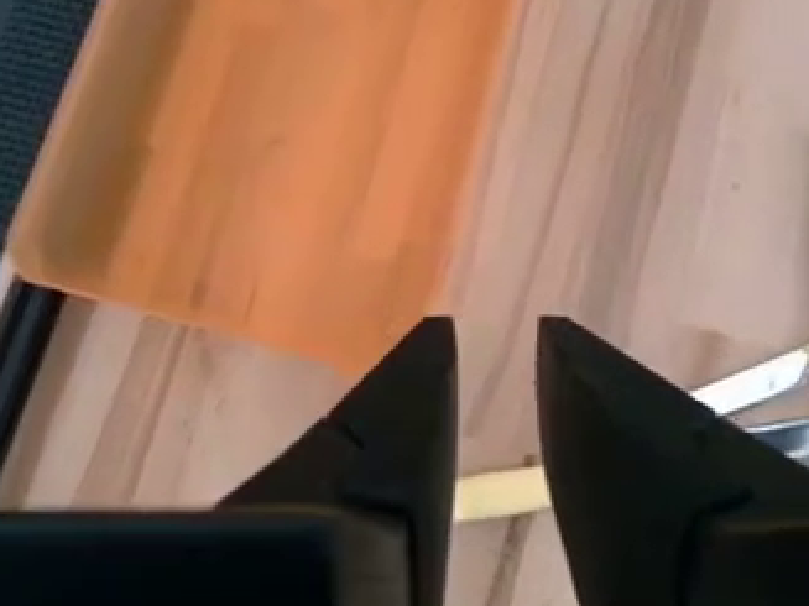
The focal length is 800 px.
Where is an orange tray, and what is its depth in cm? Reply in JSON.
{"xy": [251, 184], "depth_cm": 41.0}
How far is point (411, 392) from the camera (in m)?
0.080
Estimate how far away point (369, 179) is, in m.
0.406
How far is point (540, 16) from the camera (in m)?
0.420
